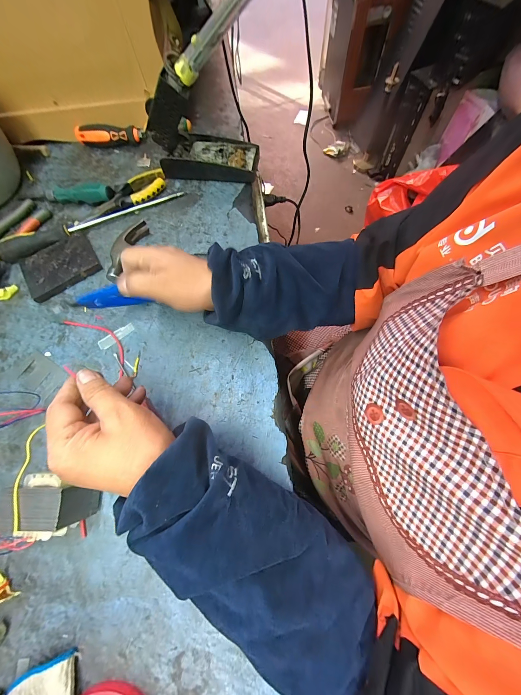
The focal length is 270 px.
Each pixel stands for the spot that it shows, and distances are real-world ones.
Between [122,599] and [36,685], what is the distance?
3.33 inches

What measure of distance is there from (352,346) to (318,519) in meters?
0.241

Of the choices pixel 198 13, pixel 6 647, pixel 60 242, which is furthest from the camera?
pixel 198 13

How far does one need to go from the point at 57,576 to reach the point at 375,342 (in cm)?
41.4

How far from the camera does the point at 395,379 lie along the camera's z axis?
195mm

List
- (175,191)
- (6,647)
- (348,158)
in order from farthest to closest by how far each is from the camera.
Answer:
(348,158) → (175,191) → (6,647)

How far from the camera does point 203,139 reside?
0.467m

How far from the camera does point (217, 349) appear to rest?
0.363m

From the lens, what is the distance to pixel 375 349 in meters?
0.246

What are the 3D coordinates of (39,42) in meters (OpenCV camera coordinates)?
(-0.386, -0.534, 0.464)

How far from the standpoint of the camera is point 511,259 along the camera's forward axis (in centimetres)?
17.1

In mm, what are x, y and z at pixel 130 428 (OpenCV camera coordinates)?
(-105, 65, 214)

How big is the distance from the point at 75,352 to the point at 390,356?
0.393 m

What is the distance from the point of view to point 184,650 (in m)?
0.260

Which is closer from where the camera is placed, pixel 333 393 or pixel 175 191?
pixel 333 393

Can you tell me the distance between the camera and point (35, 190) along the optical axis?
47.9cm

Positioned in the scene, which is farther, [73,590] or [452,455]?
[73,590]

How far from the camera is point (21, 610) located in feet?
0.902

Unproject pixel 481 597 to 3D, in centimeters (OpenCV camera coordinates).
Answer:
(12.8, 14.5, 15.4)

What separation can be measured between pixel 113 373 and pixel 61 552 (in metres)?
0.203

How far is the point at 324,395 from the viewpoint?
367mm

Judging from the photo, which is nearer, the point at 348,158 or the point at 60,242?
the point at 60,242

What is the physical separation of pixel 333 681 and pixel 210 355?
0.307m
